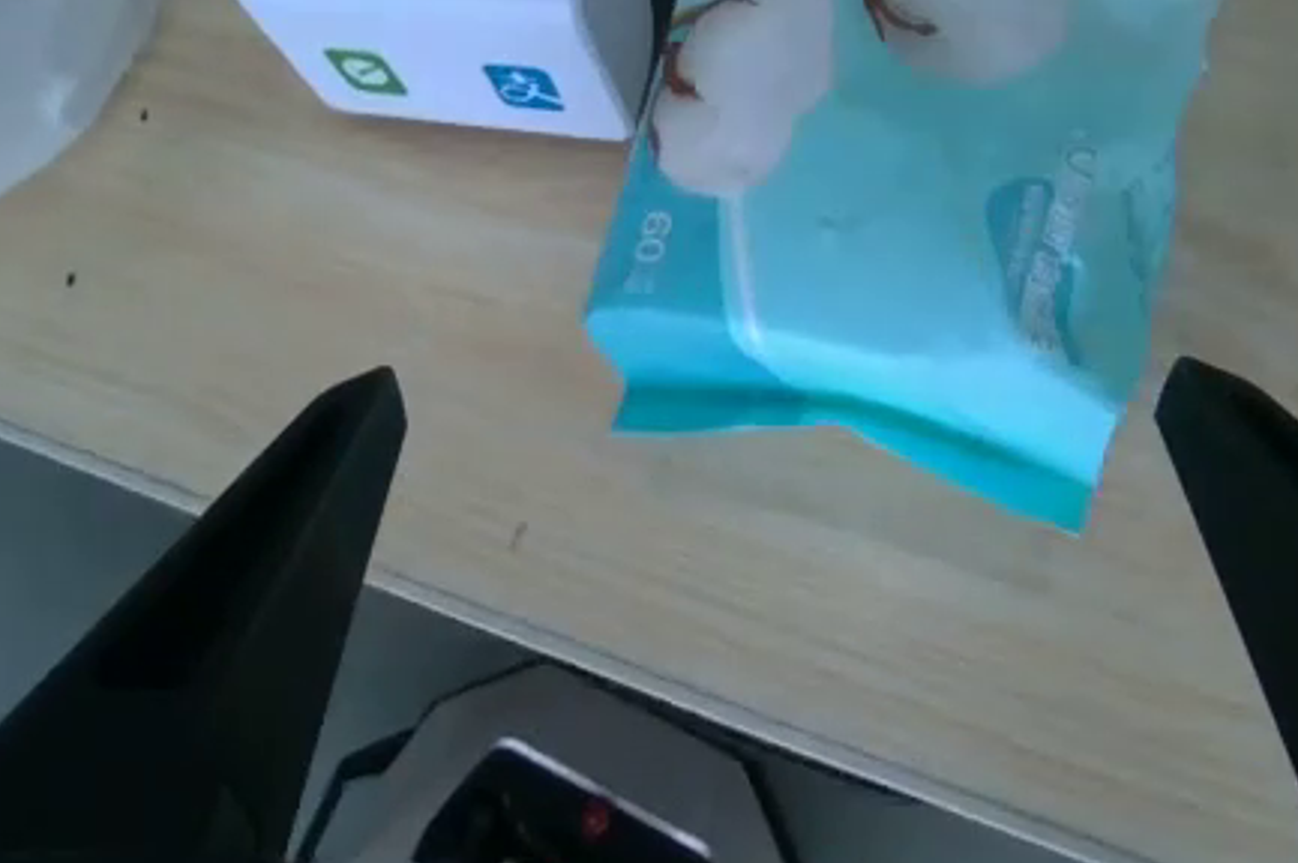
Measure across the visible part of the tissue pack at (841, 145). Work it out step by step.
Real span ≈ 10.7 cm
Edge pixels: (646, 102), (1170, 218)
Apparent span = √((1170 − 646)² + (218 − 102)²) = 537 px
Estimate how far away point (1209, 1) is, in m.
0.195
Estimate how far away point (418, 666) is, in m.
1.180
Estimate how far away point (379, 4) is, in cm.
22.3
